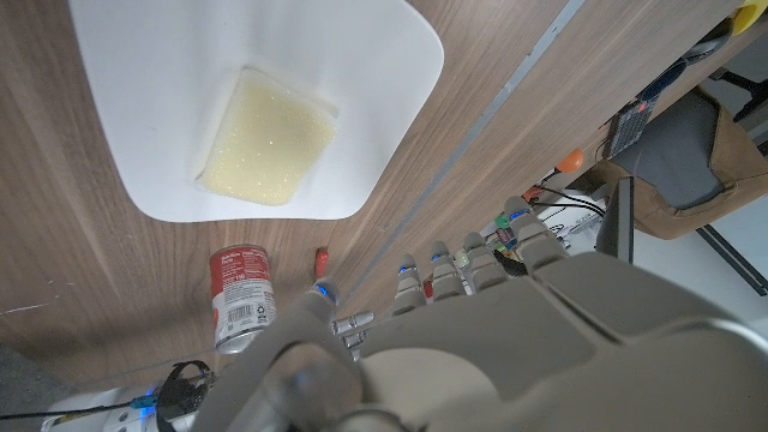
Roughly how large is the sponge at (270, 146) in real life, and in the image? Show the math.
True size ≈ 9.8 cm
Edge pixels: (247, 200), (294, 90)
Apparent size = sqrt((294 - 247)^2 + (200 - 90)^2) = 120 px
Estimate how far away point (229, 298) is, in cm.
29.3
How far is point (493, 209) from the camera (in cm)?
54.5
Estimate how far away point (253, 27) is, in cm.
15.4
